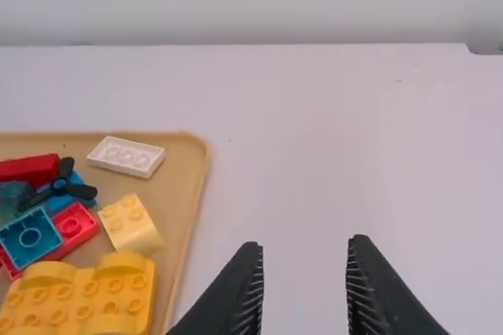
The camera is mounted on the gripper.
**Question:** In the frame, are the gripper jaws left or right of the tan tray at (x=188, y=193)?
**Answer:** right

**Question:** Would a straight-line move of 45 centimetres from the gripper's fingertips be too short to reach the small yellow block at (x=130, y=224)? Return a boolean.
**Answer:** False

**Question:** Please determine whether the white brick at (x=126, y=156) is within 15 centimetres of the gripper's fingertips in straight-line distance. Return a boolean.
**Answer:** False

